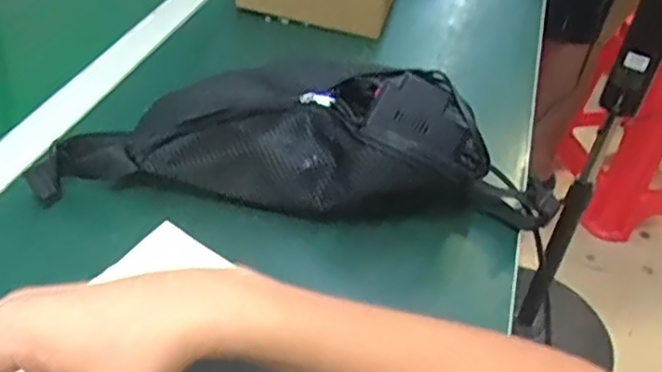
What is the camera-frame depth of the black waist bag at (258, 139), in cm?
52.9
